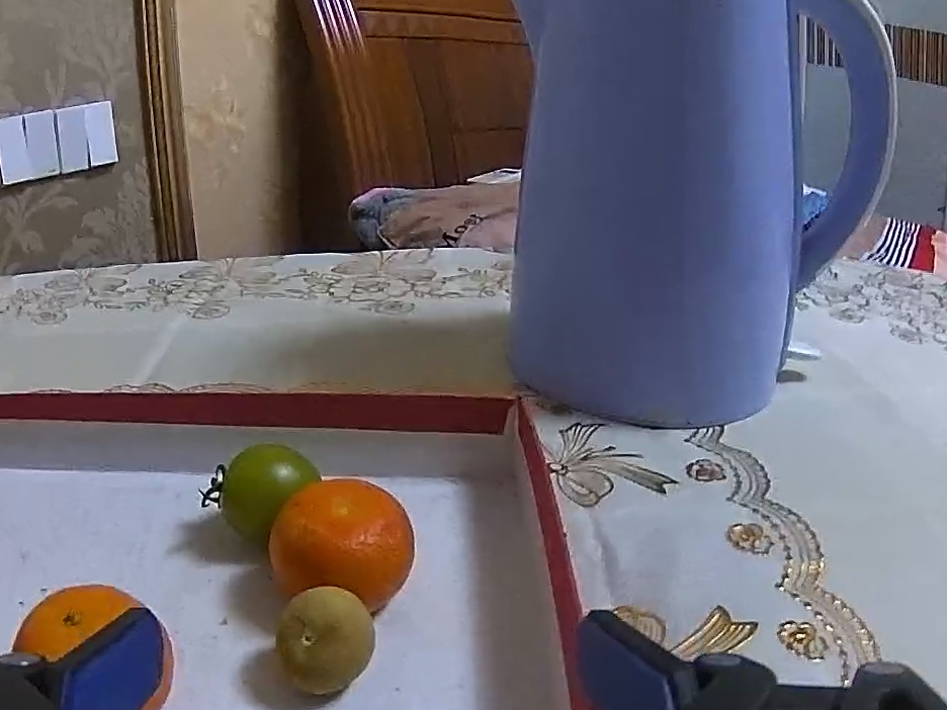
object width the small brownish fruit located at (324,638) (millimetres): 26
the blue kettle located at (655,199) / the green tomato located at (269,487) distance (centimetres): 20.5
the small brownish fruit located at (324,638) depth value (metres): 0.188
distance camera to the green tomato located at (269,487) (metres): 0.242
